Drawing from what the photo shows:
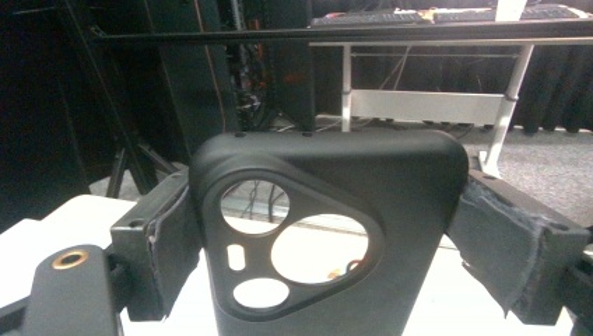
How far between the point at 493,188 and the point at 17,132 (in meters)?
1.455

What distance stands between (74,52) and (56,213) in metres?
0.995

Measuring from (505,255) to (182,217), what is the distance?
3.21 inches

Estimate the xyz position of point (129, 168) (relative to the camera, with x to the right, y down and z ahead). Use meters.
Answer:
(-0.832, 0.008, 1.511)

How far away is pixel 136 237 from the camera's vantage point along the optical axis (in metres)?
0.065

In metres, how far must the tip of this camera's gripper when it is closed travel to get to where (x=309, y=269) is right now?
0.325

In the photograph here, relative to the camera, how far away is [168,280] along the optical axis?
0.241ft

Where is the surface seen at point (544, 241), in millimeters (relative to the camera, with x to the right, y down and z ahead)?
(52, 16, 63)

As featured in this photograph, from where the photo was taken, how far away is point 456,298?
0.351 meters

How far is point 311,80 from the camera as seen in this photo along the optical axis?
1603mm

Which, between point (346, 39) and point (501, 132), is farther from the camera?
point (501, 132)

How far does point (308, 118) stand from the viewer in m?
1.754

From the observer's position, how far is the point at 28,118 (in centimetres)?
110.7

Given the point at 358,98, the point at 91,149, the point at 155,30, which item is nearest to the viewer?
the point at 155,30

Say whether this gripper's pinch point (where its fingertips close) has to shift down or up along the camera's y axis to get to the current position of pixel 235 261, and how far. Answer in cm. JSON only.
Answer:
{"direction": "down", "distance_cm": 2.1}

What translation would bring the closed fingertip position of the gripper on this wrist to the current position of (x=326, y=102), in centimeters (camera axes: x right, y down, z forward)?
(20.1, -44.6, 197.4)

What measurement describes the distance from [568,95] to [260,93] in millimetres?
1784

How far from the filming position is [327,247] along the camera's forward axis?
0.444 m

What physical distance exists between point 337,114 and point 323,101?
5.35 inches

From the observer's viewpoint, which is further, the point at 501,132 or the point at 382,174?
the point at 501,132

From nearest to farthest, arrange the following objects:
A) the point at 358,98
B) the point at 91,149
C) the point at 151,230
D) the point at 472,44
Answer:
1. the point at 151,230
2. the point at 472,44
3. the point at 91,149
4. the point at 358,98

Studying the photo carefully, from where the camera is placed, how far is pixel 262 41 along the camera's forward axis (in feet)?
3.127

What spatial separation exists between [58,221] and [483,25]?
1064 millimetres

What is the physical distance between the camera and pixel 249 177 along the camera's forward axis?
7.7 cm

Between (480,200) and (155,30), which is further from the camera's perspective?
(155,30)

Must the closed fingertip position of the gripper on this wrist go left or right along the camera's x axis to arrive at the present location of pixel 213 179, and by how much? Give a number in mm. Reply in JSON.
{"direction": "left", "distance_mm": 30}

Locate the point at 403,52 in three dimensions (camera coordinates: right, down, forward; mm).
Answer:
(563, -600, 1586)
